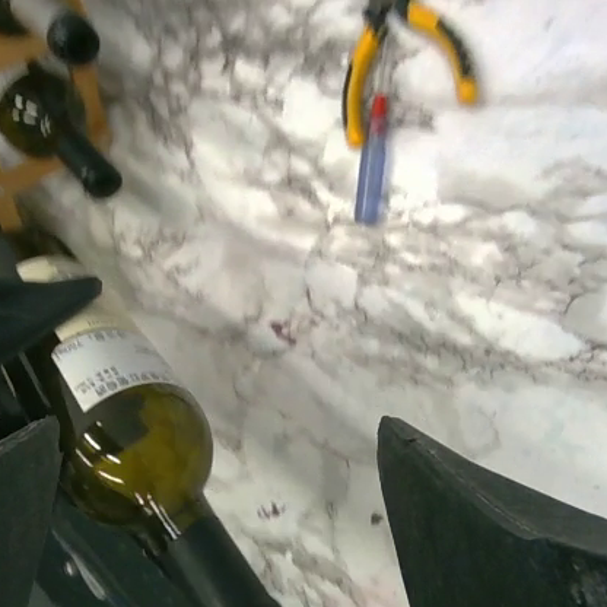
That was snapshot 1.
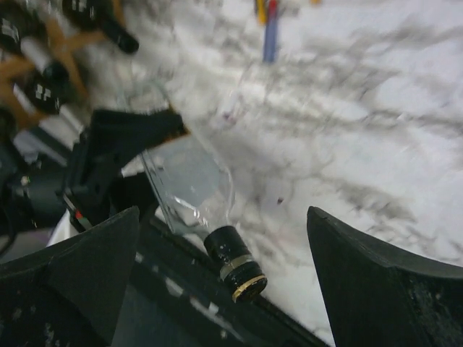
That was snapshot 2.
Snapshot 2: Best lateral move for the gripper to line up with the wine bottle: left.
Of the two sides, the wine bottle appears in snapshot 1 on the left.
